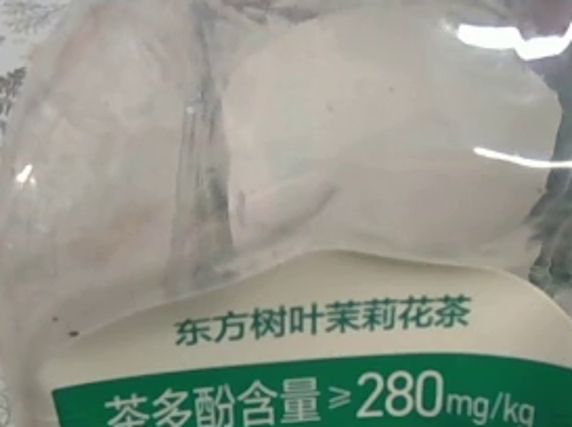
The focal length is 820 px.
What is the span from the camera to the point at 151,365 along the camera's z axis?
63 mm

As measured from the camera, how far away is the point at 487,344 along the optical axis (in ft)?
0.20

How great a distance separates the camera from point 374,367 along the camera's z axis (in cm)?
6.3

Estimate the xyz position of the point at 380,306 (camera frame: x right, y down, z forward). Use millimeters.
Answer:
(7, 7, 61)

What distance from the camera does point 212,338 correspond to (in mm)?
62

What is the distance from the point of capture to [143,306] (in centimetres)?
6.2

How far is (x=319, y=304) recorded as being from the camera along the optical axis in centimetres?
6.2

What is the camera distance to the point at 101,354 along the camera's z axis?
0.206ft

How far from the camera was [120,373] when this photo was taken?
0.06 metres

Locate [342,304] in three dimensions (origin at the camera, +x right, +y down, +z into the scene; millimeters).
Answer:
(4, 7, 61)

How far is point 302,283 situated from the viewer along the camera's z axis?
0.06 m
